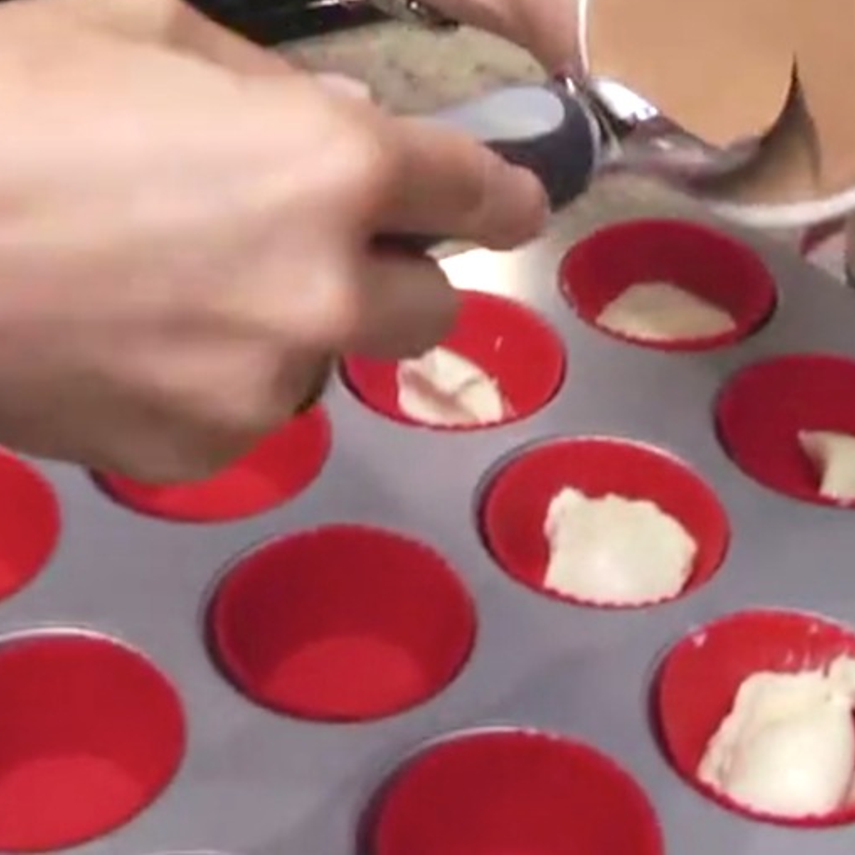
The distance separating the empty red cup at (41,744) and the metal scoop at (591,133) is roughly 22.7 cm.
